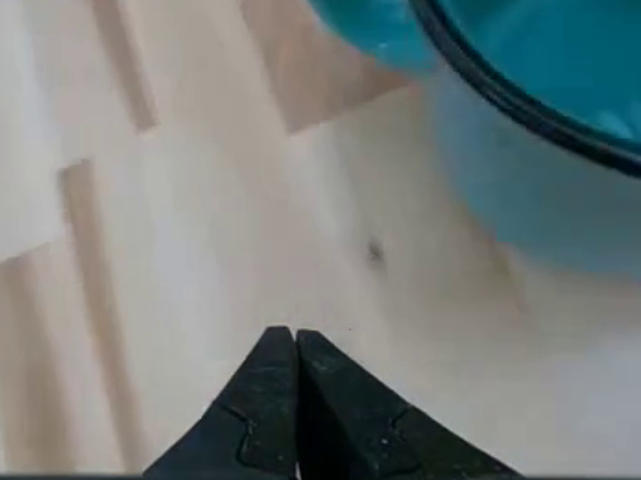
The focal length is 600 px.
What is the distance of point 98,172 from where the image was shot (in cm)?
21.8

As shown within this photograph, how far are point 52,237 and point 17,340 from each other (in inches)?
1.58

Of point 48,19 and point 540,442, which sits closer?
point 540,442

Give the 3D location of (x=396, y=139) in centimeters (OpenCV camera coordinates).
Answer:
(2.3, -3.2, 19.6)

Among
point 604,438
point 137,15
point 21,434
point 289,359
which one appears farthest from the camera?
point 137,15

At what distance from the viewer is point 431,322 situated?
17.7 cm

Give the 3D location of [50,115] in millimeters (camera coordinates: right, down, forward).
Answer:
(-110, -51, 232)

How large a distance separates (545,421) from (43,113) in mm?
210

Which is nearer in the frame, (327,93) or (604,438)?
(604,438)

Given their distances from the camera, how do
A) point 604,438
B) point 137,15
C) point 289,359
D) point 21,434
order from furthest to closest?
point 137,15
point 21,434
point 604,438
point 289,359

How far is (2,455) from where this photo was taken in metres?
0.19

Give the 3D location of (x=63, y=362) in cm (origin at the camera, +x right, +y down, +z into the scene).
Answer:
(-9.0, 4.3, 19.9)

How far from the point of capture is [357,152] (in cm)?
19.8

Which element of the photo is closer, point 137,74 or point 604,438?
point 604,438

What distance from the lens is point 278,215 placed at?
197 millimetres

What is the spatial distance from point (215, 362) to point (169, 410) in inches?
0.85

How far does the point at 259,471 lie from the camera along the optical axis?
0.06 meters

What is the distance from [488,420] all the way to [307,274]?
0.07 metres

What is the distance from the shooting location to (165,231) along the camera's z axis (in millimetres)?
204

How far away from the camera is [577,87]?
0.18 metres

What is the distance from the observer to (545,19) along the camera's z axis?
19.2cm

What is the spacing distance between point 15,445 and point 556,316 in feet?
0.58

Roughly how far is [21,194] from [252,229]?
0.10 metres
